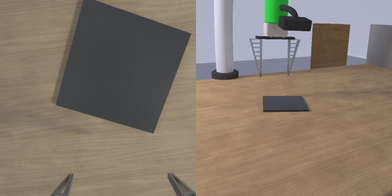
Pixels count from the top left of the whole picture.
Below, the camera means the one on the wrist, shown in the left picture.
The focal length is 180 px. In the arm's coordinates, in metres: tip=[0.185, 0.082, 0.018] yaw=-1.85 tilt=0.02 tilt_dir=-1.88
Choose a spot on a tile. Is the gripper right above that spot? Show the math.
Tile: at (120, 66)
Where the gripper would land: (116, 146)
Gap right in the picture ≈ 0.004 m
Gap up in the picture ≈ 0.084 m
Picture right, in the arm's axes = (cos(yaw), sin(yaw)) = (cos(-1.85), sin(-1.85)) = (-0.276, -0.961)
Picture up, in the arm's axes = (-sin(yaw), cos(yaw)) = (0.961, -0.276)
Move = gap right · picture right + gap up · picture up = 0.004 · (-0.276, -0.961) + 0.084 · (0.961, -0.276) = (0.080, -0.027) m
Target = tip + move = (0.185, 0.082) + (0.080, -0.027) = (0.265, 0.055) m
Distance to move = √(0.080² + (-0.027)²) = 0.084 m
Lined up (within 0.02 m)? 0.084 ≥ 0.02, so no
